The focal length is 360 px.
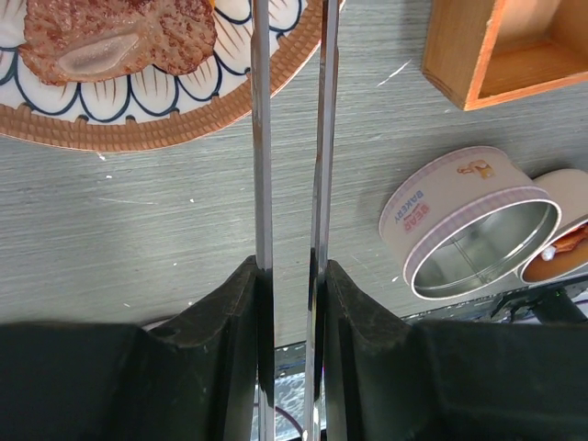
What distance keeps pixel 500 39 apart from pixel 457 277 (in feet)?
0.750

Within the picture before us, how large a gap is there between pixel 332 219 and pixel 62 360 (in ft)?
0.957

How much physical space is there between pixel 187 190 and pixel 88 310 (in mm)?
161

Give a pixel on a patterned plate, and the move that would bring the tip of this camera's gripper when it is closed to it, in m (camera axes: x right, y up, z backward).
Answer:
[138, 129], offset (-0.073, 0.062, -0.024)

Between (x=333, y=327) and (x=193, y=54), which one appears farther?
(x=193, y=54)

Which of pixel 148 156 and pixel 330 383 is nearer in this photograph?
pixel 330 383

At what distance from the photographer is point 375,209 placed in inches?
12.84

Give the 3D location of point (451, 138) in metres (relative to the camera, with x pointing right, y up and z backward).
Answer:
(0.125, 0.067, -0.287)

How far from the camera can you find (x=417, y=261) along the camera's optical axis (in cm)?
29.0

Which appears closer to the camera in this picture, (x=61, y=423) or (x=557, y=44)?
(x=61, y=423)

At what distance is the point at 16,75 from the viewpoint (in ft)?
0.499

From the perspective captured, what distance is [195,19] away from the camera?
14.1 cm

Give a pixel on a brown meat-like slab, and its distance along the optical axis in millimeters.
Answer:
(119,37), 143 millimeters

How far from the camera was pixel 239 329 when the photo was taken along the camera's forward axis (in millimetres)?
80

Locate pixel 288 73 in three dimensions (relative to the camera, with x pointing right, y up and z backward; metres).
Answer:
(-0.003, 0.069, -0.167)

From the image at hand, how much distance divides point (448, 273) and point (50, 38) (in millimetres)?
370

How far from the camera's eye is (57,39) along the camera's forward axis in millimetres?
143

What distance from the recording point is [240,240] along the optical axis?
305 millimetres

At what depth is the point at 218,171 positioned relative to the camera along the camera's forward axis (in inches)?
9.69
